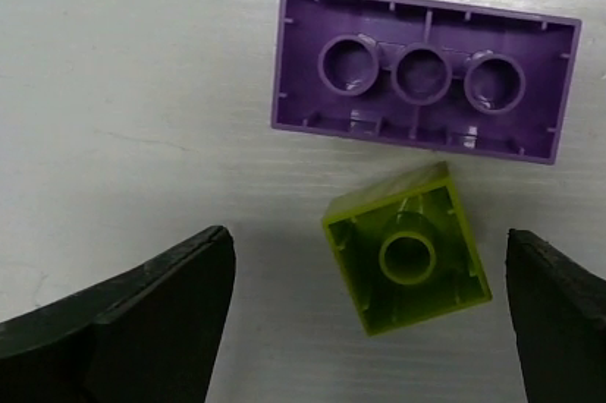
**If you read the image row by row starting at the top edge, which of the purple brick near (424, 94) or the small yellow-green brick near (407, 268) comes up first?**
the purple brick

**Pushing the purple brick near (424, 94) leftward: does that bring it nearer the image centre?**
yes

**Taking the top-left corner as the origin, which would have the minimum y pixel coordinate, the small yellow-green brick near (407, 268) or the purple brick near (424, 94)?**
the purple brick

